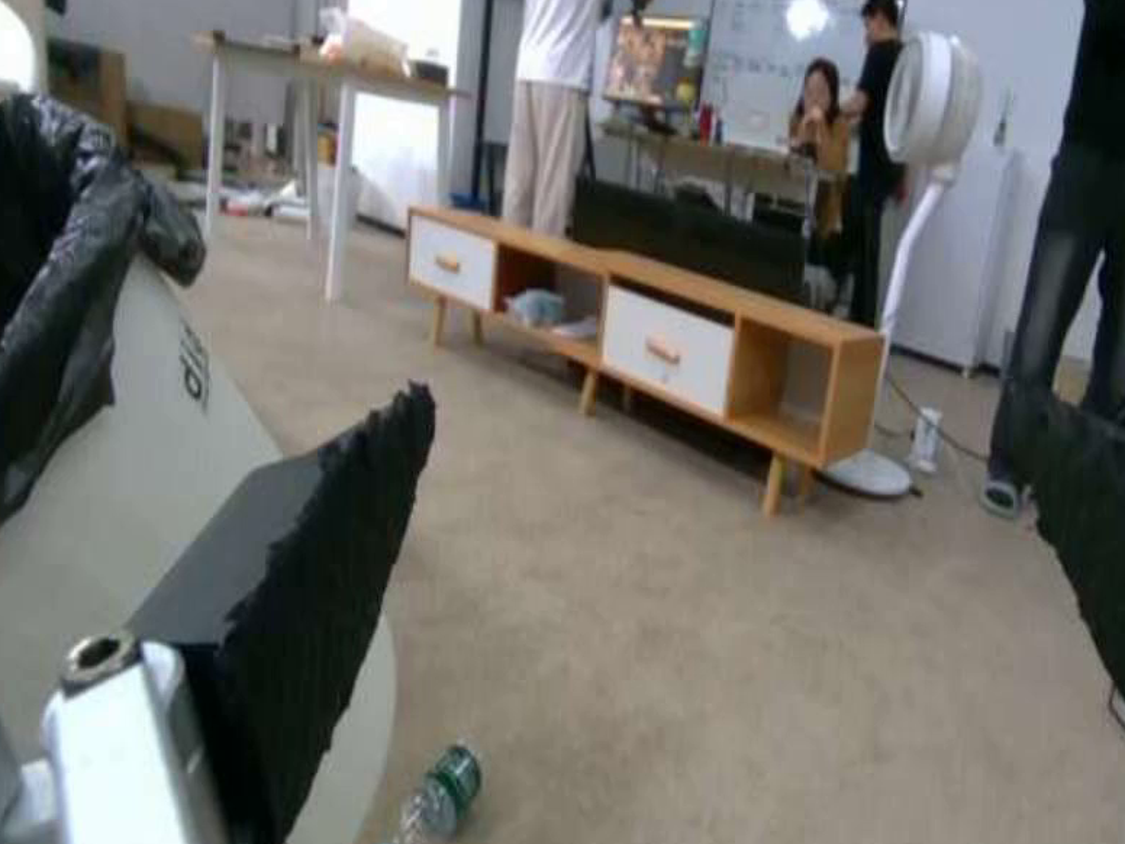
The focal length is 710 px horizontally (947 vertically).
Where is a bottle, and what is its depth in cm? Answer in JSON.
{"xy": [435, 809], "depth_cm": 82.3}
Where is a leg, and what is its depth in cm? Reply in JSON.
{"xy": [518, 200], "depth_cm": 314.5}
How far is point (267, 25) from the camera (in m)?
5.470
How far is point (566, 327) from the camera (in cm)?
236.0
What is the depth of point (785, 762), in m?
1.076
